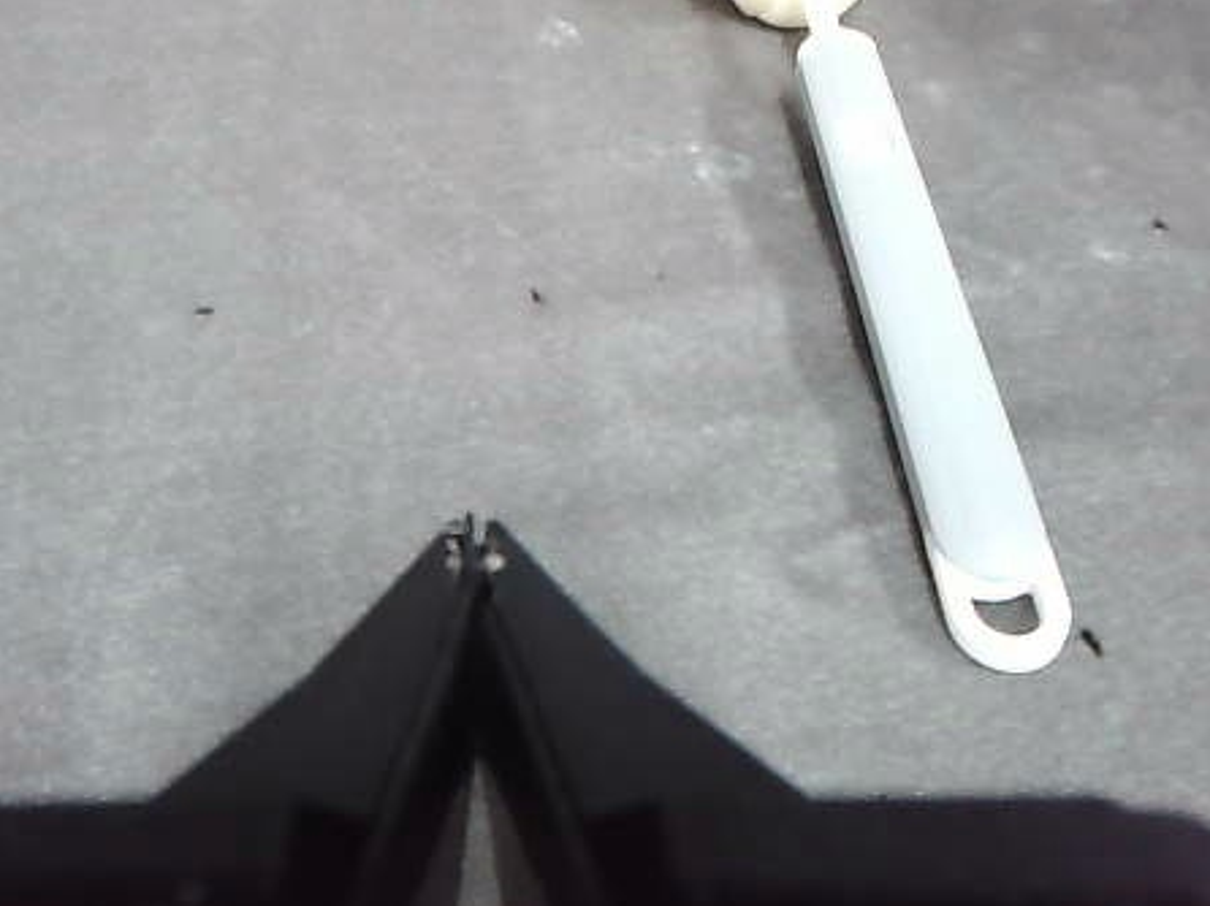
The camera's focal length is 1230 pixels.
Query: gripper aperture needed for the handle located at (x=986, y=543) (cm)?
Result: 2 cm
Query: Distance of the handle located at (x=986, y=543) from the lens (cm)?
Result: 21 cm
